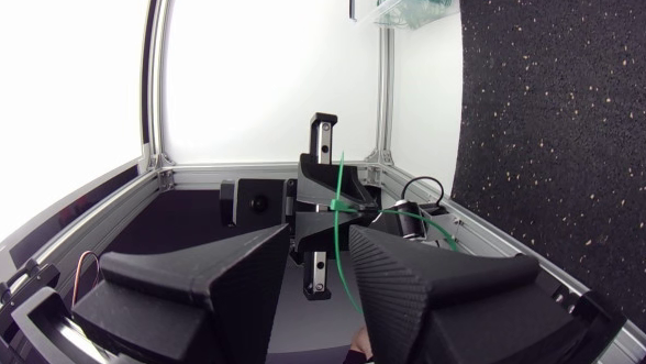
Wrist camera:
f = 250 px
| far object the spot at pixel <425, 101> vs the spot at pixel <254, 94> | the spot at pixel <254, 94> |
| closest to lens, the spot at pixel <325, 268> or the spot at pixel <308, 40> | the spot at pixel <325, 268> |
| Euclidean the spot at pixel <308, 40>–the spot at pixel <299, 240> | 70.7 centimetres |
